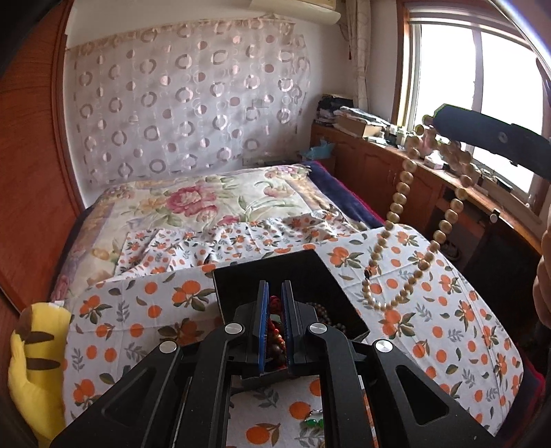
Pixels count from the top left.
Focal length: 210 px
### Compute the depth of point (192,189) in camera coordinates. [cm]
Point (192,189) sits about 109.2 cm away.

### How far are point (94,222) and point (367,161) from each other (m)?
Somewhere around 1.839 m.

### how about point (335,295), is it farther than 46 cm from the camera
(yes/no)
No

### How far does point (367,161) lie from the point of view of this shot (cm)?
Depth: 150.1 cm.

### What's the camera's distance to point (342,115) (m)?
1.629 m, roughly.

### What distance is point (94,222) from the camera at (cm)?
Point (94,222) sits about 72.8 cm away.

